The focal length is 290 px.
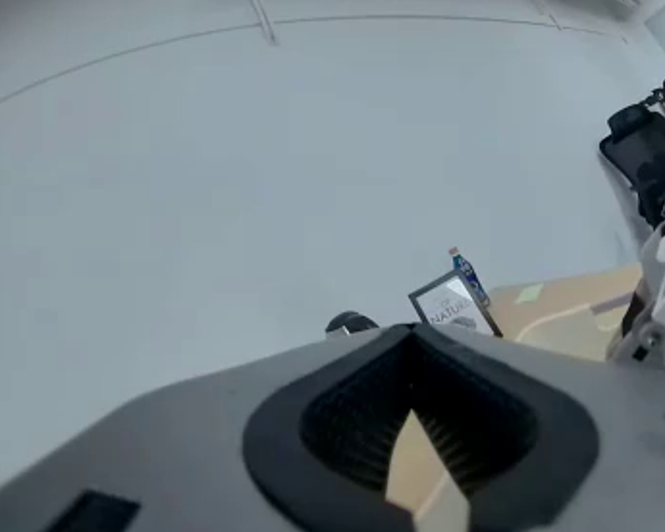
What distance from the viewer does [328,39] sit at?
976 millimetres

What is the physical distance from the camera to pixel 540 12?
139.4cm

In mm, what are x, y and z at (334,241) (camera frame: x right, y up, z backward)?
(5, 71, -884)

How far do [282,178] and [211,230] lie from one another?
260 mm

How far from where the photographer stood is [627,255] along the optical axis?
1143 millimetres

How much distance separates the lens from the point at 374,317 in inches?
34.18

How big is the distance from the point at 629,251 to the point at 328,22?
2037mm

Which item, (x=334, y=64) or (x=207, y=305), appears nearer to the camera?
(x=207, y=305)

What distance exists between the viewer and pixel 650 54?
190.4 cm

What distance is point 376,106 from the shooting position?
0.97 metres

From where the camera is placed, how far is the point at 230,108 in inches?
34.55

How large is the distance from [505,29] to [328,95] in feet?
4.76

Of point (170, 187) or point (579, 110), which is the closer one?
point (170, 187)

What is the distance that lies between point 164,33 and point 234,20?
28.2 centimetres

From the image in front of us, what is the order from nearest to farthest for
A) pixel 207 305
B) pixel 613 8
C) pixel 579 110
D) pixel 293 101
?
1. pixel 207 305
2. pixel 293 101
3. pixel 579 110
4. pixel 613 8

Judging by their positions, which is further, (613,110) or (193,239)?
(613,110)

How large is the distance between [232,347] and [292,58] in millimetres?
1001

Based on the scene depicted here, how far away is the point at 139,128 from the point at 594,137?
7.695 ft

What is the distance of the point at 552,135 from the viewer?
114.9 cm

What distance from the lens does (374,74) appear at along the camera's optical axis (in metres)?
0.99

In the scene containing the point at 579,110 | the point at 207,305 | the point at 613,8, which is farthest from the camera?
the point at 613,8

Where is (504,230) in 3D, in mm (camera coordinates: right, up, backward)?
(657, 112, -998)

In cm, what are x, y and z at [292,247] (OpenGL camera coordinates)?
(-11.7, 5.1, -86.4)
